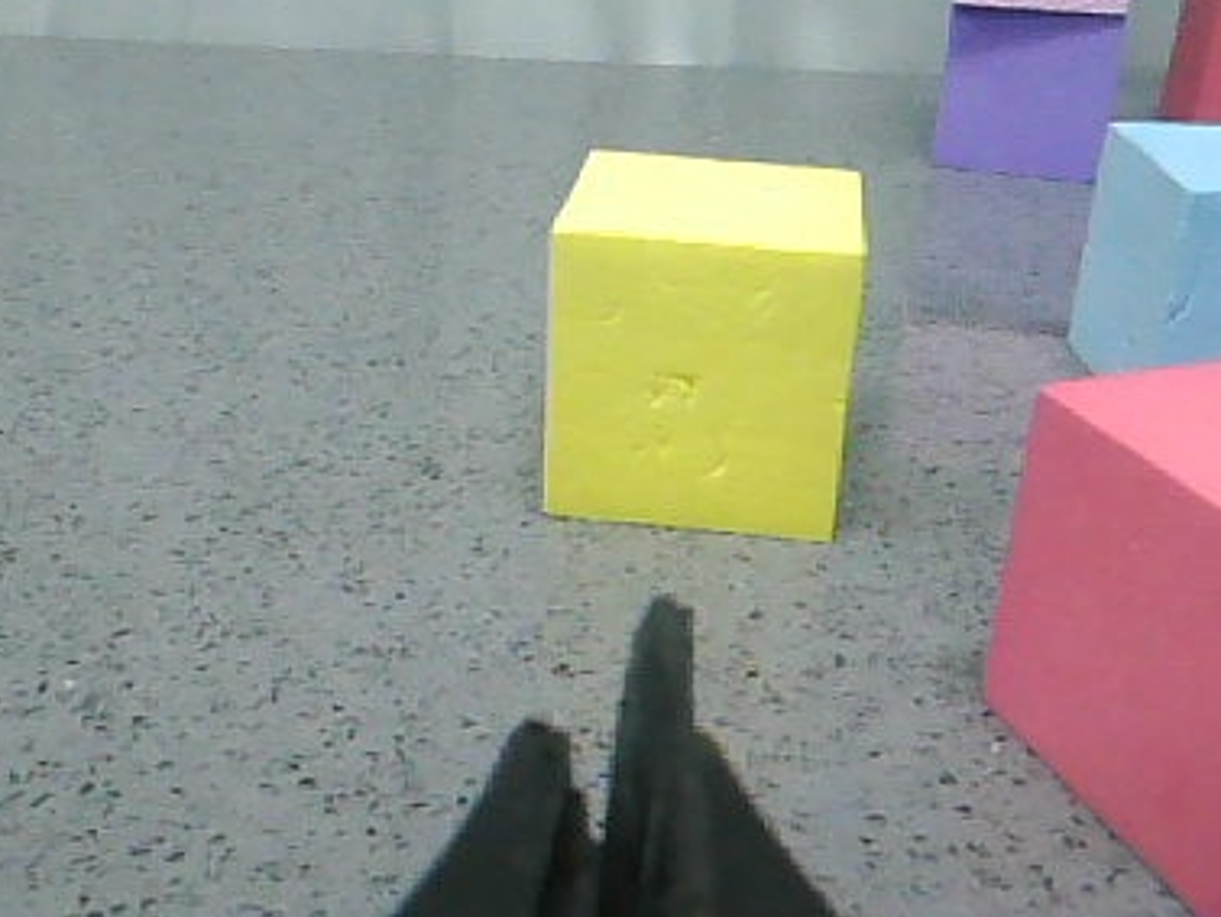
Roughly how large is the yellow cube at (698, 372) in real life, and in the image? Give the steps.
True size ~ 8.2 cm
Endpoints: (686, 527), (717, 159)
Size in pixels = sqrt((717 - 686)**2 + (527 - 159)**2) = 369 px
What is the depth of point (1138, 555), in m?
0.230
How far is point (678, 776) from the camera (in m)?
0.108
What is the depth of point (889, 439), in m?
0.370
